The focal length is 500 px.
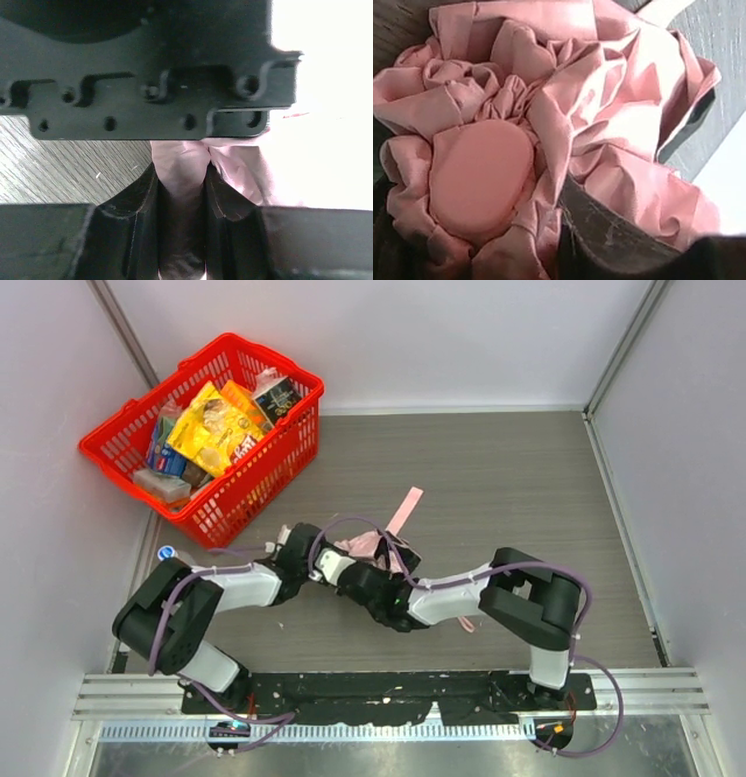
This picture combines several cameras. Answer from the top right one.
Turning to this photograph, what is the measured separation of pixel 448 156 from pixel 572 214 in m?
0.028

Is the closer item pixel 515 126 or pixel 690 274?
pixel 690 274

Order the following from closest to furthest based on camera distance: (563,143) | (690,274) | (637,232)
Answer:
(690,274) → (637,232) → (563,143)

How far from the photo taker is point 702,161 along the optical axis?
2.278 feet

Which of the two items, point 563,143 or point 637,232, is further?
point 563,143

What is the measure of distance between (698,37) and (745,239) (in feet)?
0.981

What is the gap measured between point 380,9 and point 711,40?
0.929 ft

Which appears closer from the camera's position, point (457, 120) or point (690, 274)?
point (690, 274)

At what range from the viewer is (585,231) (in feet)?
0.294

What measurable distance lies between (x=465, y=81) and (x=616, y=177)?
5.8 cm

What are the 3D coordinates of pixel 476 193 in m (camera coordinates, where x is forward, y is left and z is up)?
(0.100, 0.017, -0.011)

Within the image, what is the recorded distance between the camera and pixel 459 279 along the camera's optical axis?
9.9 cm

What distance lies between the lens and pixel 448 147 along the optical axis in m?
0.105

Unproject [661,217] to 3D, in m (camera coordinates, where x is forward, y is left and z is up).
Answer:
(0.158, -0.030, -0.023)

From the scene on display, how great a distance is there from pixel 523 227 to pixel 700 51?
0.276m

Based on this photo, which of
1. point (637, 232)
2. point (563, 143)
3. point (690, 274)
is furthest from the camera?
point (563, 143)

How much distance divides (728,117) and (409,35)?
0.572 m

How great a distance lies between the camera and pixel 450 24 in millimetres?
118

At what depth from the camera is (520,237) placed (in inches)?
3.79

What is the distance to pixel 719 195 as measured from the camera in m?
0.754

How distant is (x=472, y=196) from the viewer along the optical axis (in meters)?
0.100

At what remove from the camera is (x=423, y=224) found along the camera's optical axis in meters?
0.097

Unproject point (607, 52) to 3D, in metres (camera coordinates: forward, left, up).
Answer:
(0.155, -0.014, 0.027)
